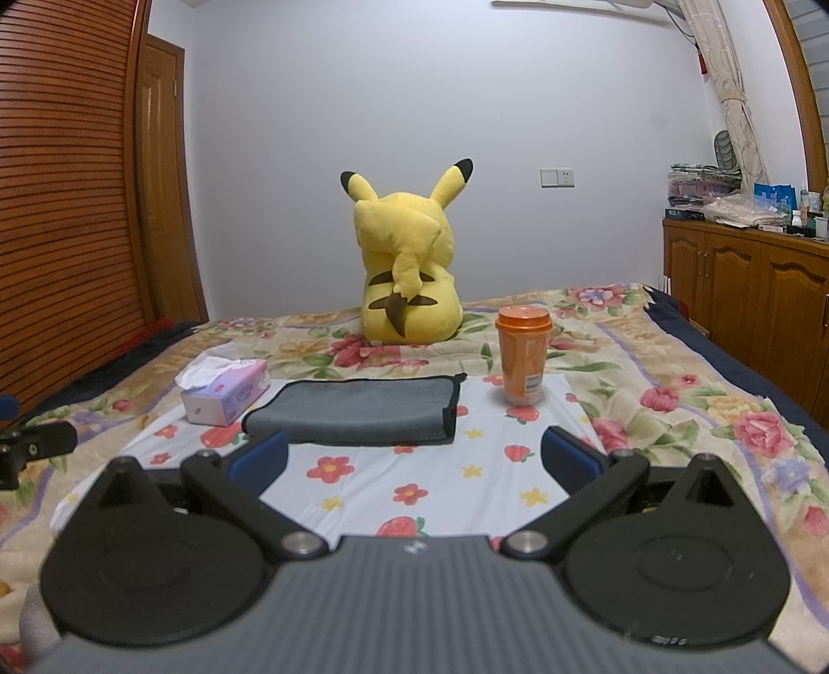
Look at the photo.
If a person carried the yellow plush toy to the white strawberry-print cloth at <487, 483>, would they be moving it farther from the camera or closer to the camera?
Closer.

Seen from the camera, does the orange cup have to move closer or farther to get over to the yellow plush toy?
Farther.

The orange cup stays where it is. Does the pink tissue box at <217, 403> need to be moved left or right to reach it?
Right.

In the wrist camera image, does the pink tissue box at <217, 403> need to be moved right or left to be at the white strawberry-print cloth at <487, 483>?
Right.

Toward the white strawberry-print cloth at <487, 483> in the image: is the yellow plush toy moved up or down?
Down.

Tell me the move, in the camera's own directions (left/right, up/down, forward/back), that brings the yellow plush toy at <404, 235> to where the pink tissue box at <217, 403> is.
Left: 276 mm / down: 317 mm / back: 266 mm.

